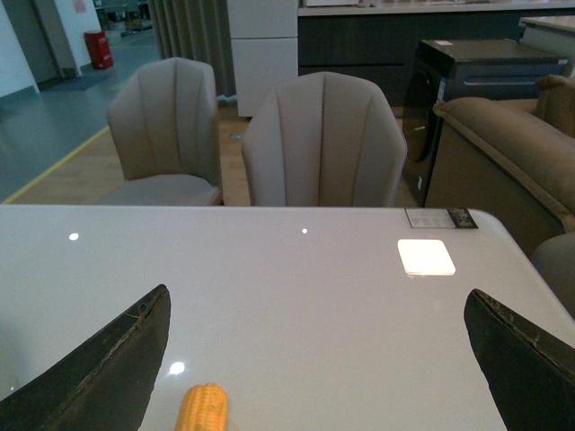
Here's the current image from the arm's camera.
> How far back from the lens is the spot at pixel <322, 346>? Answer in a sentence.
The distance between the lens and the spot at pixel <322, 346> is 50.0 cm.
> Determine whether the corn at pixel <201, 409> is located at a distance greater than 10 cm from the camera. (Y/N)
Y
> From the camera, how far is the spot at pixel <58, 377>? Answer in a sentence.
In this image, the depth of the spot at pixel <58, 377> is roughly 6.6 cm.
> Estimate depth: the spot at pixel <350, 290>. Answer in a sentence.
The spot at pixel <350, 290> appears at a camera distance of 59.3 cm.
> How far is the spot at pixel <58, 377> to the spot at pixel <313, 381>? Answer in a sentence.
The actual distance between the spot at pixel <58, 377> and the spot at pixel <313, 381> is close to 43.3 cm.
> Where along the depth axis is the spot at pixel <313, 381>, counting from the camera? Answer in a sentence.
The camera sees the spot at pixel <313, 381> at a depth of 45.4 cm.
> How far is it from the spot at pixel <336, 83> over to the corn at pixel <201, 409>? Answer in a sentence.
The actual distance between the spot at pixel <336, 83> and the corn at pixel <201, 409> is close to 90.1 cm.
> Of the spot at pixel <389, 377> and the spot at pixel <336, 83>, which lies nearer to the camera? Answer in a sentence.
Between the spot at pixel <389, 377> and the spot at pixel <336, 83>, the lens is nearest to the spot at pixel <389, 377>.
